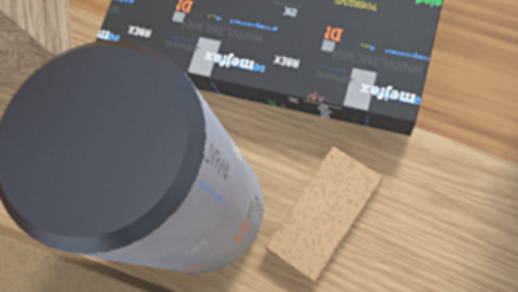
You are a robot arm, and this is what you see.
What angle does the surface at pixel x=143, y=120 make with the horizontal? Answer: Approx. 0°.
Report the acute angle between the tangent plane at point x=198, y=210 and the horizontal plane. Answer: Approx. 90°.
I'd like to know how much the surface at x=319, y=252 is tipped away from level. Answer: Approx. 0°.
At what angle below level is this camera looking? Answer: Approx. 71°.
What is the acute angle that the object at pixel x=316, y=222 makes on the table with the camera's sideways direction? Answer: Approx. 55°.
